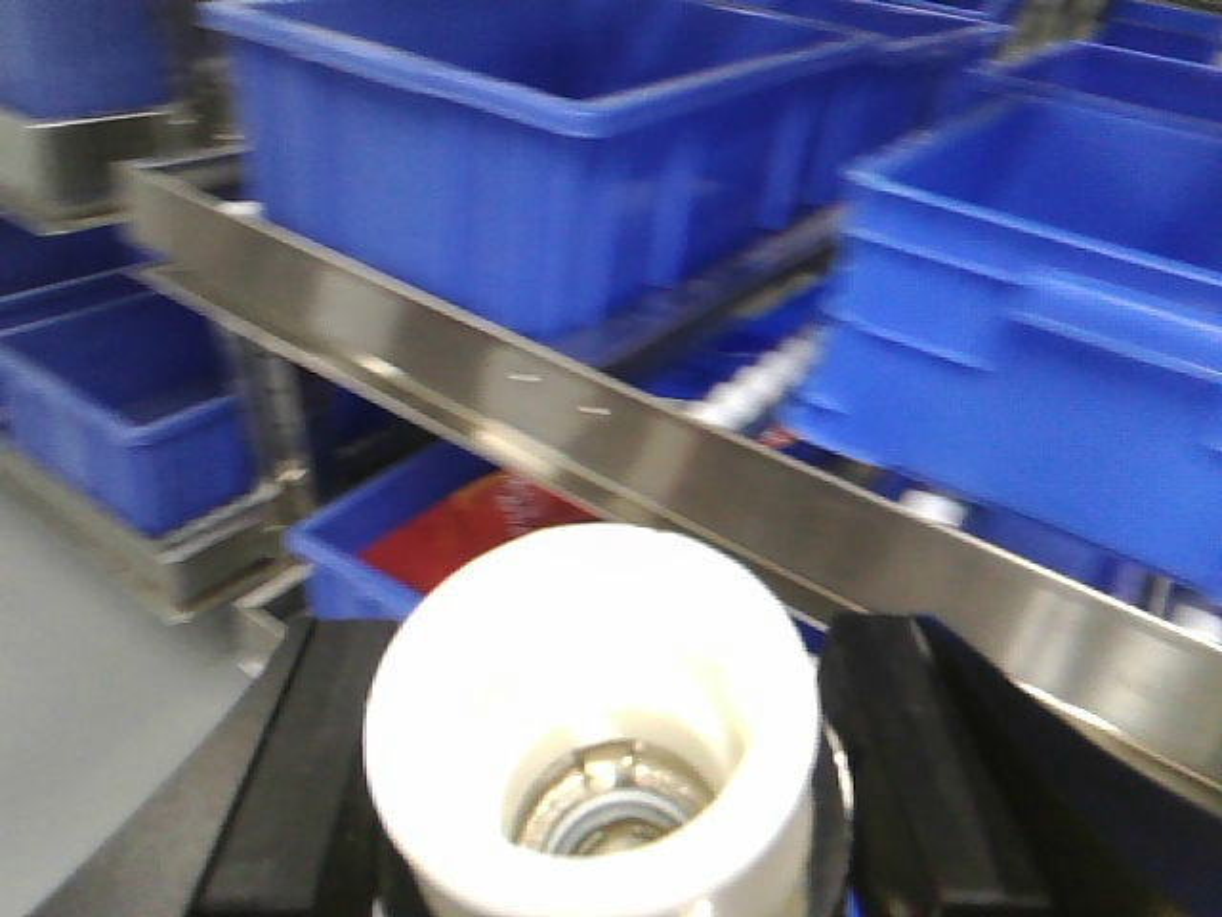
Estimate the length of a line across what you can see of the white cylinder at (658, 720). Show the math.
True span ≈ 4.5 cm
Opposite edges: (365, 720), (820, 720)
Span in pixels = 820 − 365 = 455 px
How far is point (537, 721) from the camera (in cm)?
11.2
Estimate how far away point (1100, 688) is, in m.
0.50
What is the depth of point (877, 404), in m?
0.56
